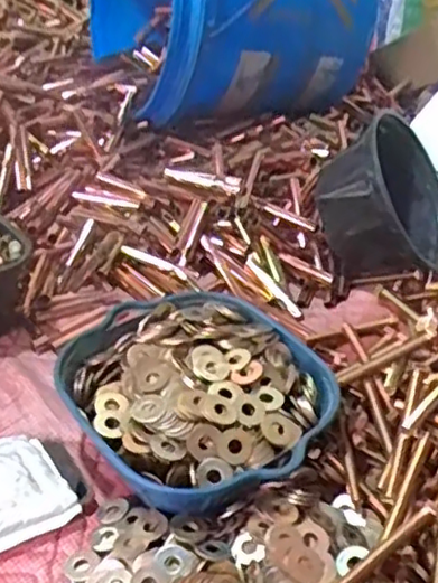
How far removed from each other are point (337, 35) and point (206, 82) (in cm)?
17.7

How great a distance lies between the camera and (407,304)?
725 millimetres

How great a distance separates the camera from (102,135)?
33.85 inches

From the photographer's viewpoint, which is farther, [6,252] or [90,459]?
[6,252]

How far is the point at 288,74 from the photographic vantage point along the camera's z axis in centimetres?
87.8

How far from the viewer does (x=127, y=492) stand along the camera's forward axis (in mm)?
528

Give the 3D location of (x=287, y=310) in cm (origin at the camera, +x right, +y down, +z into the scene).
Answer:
(6.7, 2.0, 71.8)

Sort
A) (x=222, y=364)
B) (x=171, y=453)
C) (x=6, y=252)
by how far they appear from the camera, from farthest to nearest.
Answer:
(x=6, y=252) → (x=222, y=364) → (x=171, y=453)

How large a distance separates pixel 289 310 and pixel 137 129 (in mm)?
303

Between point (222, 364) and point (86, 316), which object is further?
point (86, 316)

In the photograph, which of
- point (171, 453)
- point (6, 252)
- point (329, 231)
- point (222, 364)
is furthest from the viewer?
point (329, 231)

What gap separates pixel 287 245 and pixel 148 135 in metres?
0.231

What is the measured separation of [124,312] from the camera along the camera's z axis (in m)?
0.594

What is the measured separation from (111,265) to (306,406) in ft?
0.952

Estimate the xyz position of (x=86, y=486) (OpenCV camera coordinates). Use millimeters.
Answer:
(-98, 145, 522)

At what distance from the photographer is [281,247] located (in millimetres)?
764

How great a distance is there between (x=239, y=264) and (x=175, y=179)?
4.68 inches

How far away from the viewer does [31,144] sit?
0.849 meters

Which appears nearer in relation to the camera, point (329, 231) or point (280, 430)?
point (280, 430)

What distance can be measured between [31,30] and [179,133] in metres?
0.345

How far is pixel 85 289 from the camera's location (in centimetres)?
71.5

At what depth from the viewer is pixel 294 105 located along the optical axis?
0.909 m

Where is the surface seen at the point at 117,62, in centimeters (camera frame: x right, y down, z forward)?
(-13.2, -29.2, 96.6)
